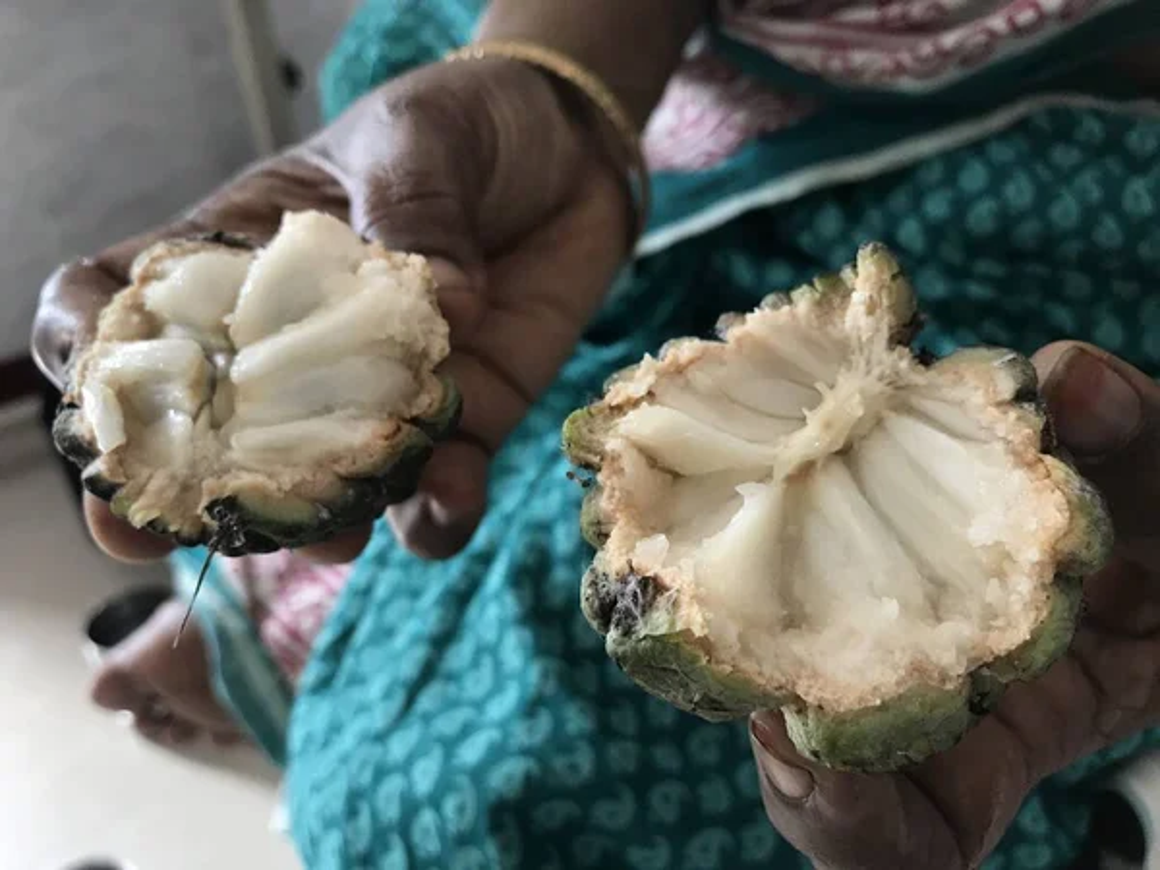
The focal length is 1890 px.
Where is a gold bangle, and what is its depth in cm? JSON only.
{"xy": [592, 95], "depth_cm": 43.5}
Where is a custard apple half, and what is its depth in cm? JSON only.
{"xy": [832, 524], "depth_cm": 29.7}
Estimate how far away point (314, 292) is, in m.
0.344
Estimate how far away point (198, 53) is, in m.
0.633
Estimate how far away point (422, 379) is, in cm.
34.4
